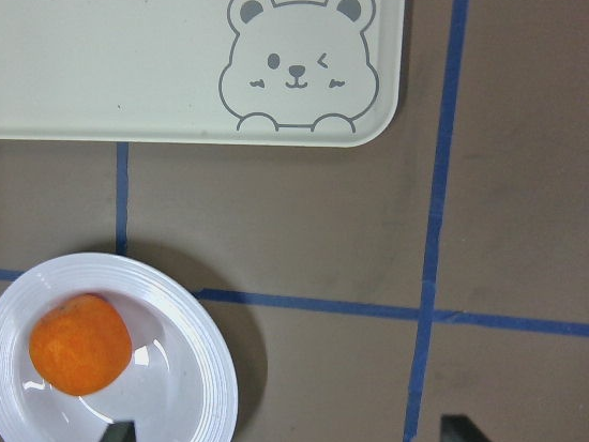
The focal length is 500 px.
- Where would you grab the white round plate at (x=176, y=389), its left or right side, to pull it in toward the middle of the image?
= right
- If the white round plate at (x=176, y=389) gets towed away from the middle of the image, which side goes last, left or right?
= right
